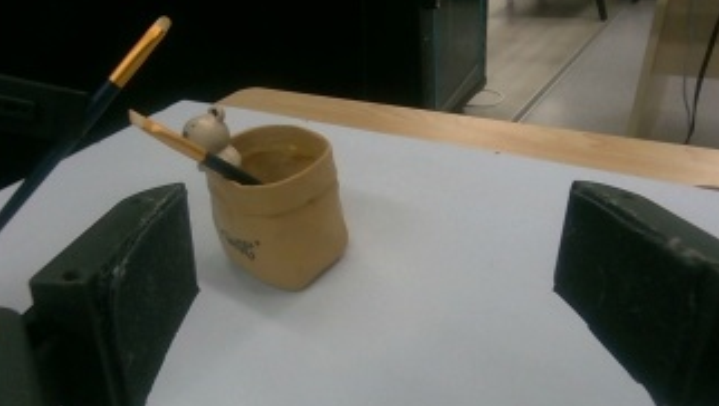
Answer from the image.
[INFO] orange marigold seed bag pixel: No orange marigold seed bag in view
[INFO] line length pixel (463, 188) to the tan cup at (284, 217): 6.2 in
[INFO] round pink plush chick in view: Nope
